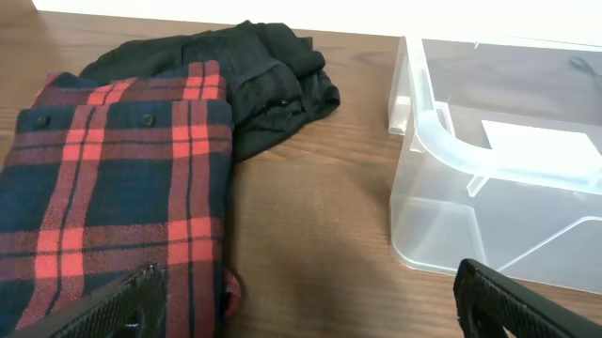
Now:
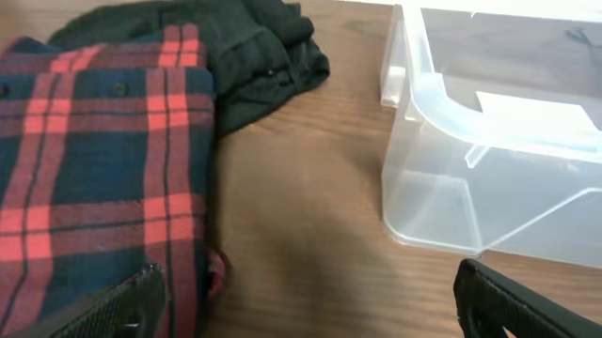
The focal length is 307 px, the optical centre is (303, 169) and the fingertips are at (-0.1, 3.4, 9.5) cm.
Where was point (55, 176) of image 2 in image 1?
[89, 200]
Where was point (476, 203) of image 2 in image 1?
[482, 229]
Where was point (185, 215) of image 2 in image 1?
[206, 238]
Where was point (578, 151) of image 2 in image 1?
[572, 183]
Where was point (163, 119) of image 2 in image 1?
[186, 148]
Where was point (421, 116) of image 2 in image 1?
[424, 149]
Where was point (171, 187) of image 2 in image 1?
[193, 211]
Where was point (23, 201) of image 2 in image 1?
[59, 223]
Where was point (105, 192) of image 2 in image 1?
[133, 215]
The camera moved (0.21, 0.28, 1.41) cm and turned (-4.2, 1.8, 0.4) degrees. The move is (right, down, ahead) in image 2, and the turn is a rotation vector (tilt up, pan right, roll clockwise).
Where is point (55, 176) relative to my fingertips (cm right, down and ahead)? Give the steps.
Same point in image 1: (89, 200)
Lens distortion: small
Without the rotation = (89, 200) rotated by (4.2, -1.8, -0.4) degrees = (76, 179)
Shift in x = 76 - 55 = 21 px
Pixels from centre = 76 - 303 = -227 px
Depth = (focal length · move right - pixels from centre · move ahead) / shift = (307 · 0.21 - (-227) · 1.41) / 21 = (64.47 - (-320.07)) / 21 = 384.54 / 21 = 18.3 cm
Right of the camera ≈ -15.0 cm
Down from the camera ≈ 0.4 cm
Offset = (right, down, depth) - fingertips = (-15.0, 0.4, 18.3) - (-0.1, 3.4, 9.5) = (-14.9, -3.0, 8.8) cm
Between the fingers? no
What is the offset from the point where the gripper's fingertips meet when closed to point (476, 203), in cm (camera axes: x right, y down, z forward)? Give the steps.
Same point in image 1: (482, 229)
Lens distortion: small
Without the rotation = (482, 229) rotated by (4.2, -1.8, -0.4) degrees = (468, 204)
Shift in x = 468 - 476 = -8 px, too small to triangulate
Depth ≈ 18.6 cm
Right of the camera = (x - centre x) · depth / focal length = (476 - 303) · 18.6 / 307 = 10.5 cm
Down from the camera = (y - centre y) · depth / focal length = (203 - 169) · 18.6 / 307 = 2.1 cm
Offset = (right, down, depth) - fingertips = (10.5, 2.1, 18.6) - (-0.1, 3.4, 9.5) = (10.6, -1.3, 9.1) cm
Between the fingers? no
